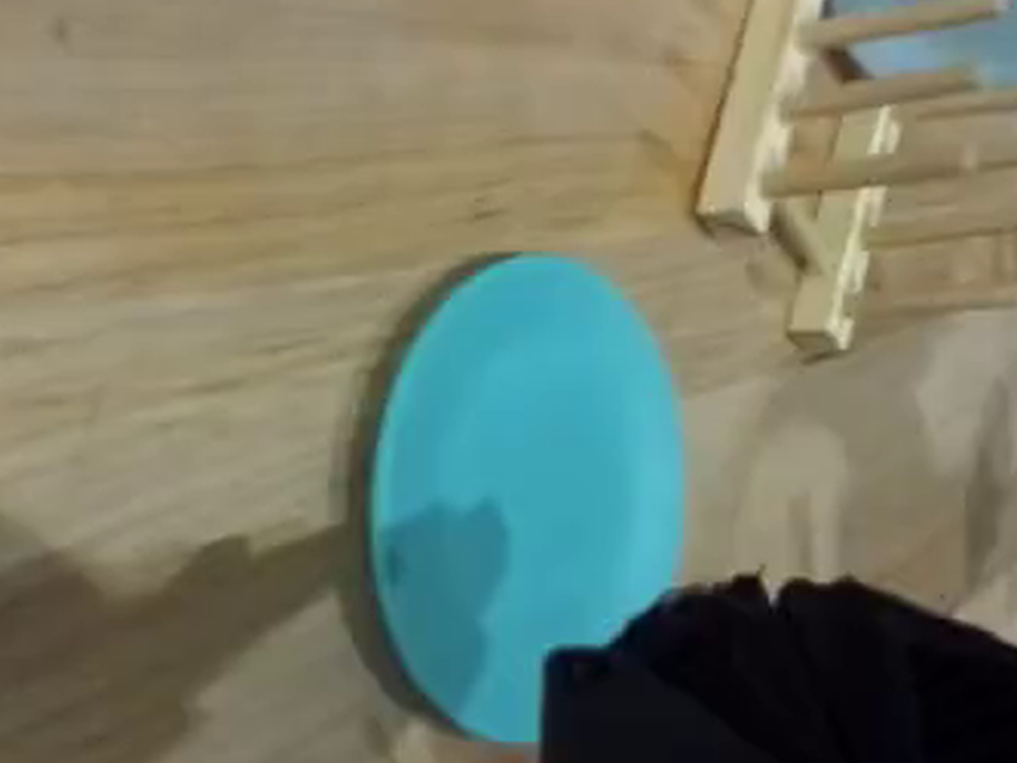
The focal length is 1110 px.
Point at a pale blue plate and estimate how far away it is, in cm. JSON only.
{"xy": [528, 494], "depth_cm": 26.4}
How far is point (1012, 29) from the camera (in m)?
0.350
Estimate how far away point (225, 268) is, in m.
0.201
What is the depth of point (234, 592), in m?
0.207
